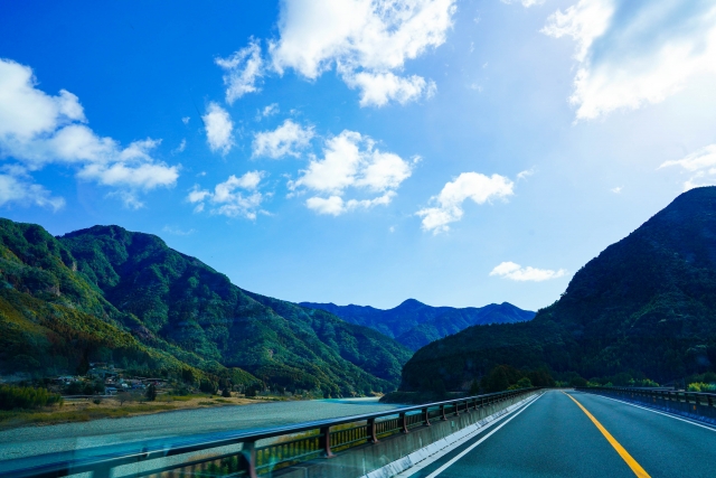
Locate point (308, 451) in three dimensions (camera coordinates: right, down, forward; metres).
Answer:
(-0.71, 3.03, 6.87)

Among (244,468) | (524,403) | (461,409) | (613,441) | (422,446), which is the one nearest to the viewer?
(244,468)

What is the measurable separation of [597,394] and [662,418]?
50001 millimetres

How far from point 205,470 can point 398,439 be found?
5258 mm

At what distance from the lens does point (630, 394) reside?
4712 centimetres

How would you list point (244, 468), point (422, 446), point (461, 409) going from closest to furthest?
1. point (244, 468)
2. point (422, 446)
3. point (461, 409)

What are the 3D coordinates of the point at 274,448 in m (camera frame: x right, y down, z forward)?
(-1.19, 3.00, 6.90)

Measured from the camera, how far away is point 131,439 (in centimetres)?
7869

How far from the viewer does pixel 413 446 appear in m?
10.3

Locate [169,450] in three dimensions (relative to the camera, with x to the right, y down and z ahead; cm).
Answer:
(-167, 187, 425)

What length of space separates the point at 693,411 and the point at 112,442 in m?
76.5

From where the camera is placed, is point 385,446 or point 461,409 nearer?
point 385,446

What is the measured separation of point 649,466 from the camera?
9.29 m

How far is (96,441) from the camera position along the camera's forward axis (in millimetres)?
75375

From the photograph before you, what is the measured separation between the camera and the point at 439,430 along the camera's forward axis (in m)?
12.6

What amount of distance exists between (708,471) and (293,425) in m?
7.77

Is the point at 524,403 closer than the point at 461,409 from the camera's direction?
No

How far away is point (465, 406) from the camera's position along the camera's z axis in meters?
17.8

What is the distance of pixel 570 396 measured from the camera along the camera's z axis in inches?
2010

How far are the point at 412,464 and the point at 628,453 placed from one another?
5.15 metres

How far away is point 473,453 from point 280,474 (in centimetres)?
713

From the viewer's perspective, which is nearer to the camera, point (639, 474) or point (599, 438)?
point (639, 474)

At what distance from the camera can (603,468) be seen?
9.15m
